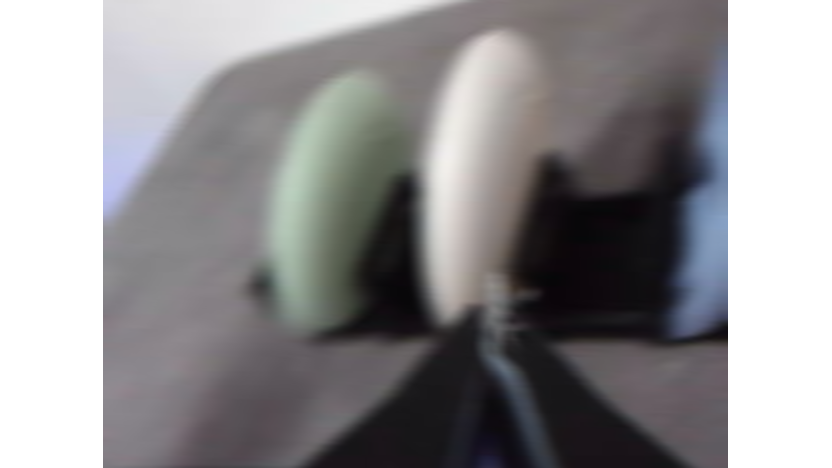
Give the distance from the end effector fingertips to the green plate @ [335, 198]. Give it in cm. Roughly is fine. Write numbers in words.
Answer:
forty-one centimetres
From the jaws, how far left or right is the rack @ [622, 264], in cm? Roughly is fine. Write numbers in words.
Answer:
right: nine centimetres
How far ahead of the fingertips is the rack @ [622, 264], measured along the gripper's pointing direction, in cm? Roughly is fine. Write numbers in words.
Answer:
thirty-seven centimetres
